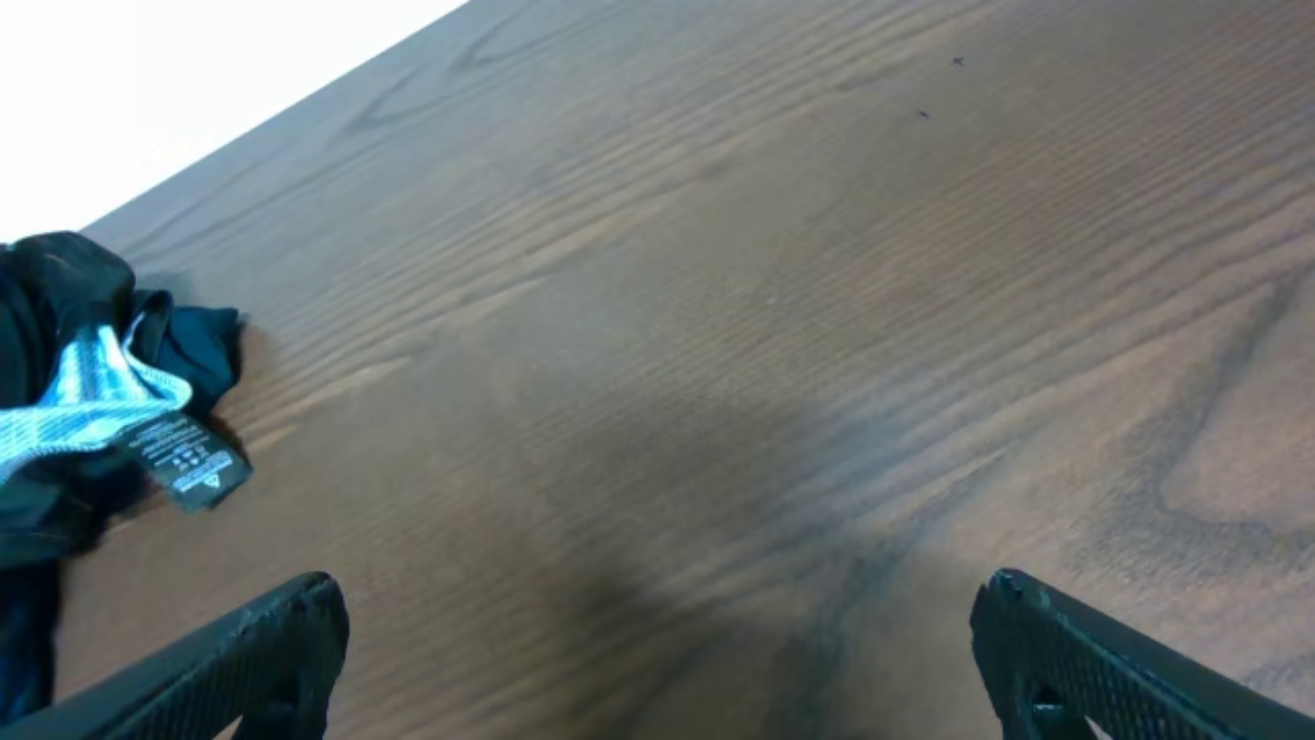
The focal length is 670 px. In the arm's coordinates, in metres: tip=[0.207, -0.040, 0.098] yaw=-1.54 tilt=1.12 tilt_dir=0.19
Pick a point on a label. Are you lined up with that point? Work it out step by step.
Label: at (190, 459)
Going straight down, the gripper lands at: (783, 726)
Gap right in the image ≈ -0.246 m
Gap up in the image ≈ 0.110 m
Image right, in the arm's axes = (cos(yaw), sin(yaw)) = (cos(-1.54), sin(-1.54)) = (0.031, -1.000)
Image up, in the arm's axes = (-sin(yaw), cos(yaw)) = (1.000, 0.031)
Move = gap right · image right + gap up · image up = -0.246 · (0.031, -1.000) + 0.110 · (1.000, 0.031) = (0.102, 0.249) m
New position = tip + move = (0.207, -0.040) + (0.102, 0.249) = (0.309, 0.209) m
Length of the move = √(0.102² + 0.249²) = 0.269 m
Lined up (within 0.02 m)? 0.269 ≥ 0.02, so no
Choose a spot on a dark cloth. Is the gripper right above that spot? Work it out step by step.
Dark cloth: at (66, 280)
Going straight down, the gripper lands at: (783, 726)
Gap right in the image ≈ -0.321 m
Gap up in the image ≈ 0.195 m
Image right, in the arm's axes = (cos(yaw), sin(yaw)) = (cos(-1.54), sin(-1.54)) = (0.031, -1.000)
Image up, in the arm's axes = (-sin(yaw), cos(yaw)) = (1.000, 0.031)
Move = gap right · image right + gap up · image up = -0.321 · (0.031, -1.000) + 0.195 · (1.000, 0.031) = (0.185, 0.327) m
New position = tip + move = (0.207, -0.040) + (0.185, 0.327) = (0.392, 0.287) m
Length of the move = √(0.185² + 0.327²) = 0.376 m
Lined up (within 0.02 m)? 0.376 ≥ 0.02, so no
